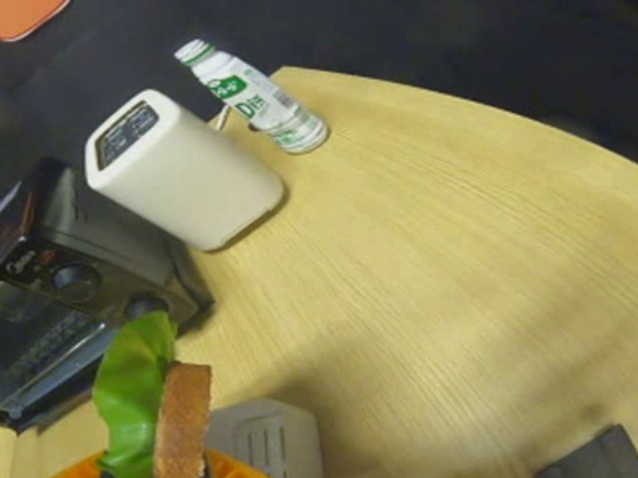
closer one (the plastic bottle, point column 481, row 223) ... Point column 481, row 223.
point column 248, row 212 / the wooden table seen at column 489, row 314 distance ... 251 mm.
